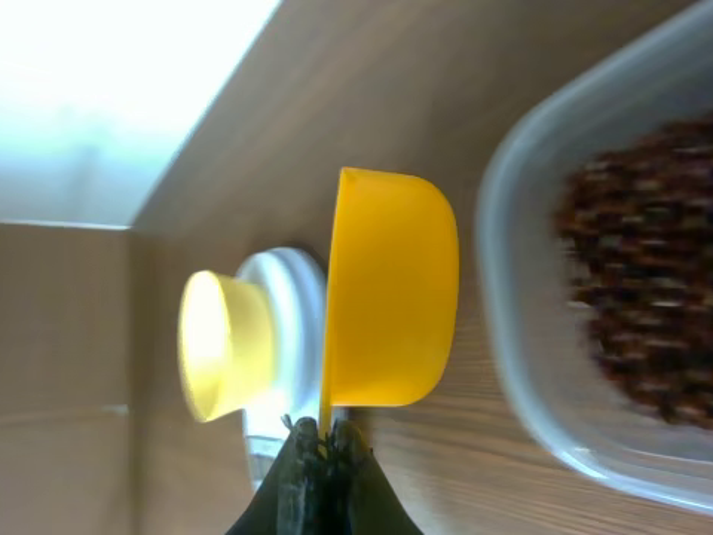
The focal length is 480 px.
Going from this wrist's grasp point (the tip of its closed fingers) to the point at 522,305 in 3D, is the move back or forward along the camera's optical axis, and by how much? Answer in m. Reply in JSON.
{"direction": "forward", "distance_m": 0.068}

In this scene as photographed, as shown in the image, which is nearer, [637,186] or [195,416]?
[637,186]

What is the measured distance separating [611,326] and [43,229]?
1162 mm

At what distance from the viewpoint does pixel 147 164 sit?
811mm

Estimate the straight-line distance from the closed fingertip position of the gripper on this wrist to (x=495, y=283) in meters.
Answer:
0.091

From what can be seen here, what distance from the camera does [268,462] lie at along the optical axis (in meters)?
0.421

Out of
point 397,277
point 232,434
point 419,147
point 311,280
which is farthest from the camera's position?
point 232,434

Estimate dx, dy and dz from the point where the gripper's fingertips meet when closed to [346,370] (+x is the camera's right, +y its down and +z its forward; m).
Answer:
(0.003, -0.014, 0.001)

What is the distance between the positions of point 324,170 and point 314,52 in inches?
4.42

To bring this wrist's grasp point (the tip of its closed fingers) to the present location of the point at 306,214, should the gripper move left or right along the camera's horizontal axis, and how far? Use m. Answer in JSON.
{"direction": "left", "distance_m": 0.039}

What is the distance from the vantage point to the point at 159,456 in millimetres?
822

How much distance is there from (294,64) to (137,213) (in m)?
0.718

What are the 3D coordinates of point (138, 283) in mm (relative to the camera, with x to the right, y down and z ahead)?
(-465, 33, 1007)

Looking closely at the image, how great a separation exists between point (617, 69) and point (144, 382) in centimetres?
97.6

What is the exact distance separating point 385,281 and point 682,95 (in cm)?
10.7

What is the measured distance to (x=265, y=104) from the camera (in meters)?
0.505

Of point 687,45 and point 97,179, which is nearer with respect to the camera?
point 687,45

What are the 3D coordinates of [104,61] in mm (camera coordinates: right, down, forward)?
(-293, -240, 544)

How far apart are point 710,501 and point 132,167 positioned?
34.49 inches

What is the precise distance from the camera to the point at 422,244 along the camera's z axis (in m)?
0.102

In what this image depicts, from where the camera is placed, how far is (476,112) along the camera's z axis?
27.0 cm

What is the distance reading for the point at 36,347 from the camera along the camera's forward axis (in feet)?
3.173

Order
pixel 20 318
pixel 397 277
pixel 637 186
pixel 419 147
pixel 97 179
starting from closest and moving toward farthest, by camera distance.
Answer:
1. pixel 397 277
2. pixel 637 186
3. pixel 419 147
4. pixel 97 179
5. pixel 20 318

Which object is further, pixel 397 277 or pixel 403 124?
pixel 403 124

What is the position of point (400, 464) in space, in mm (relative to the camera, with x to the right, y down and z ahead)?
(28, 126, 310)

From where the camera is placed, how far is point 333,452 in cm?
7.8

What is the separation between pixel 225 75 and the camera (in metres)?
0.593
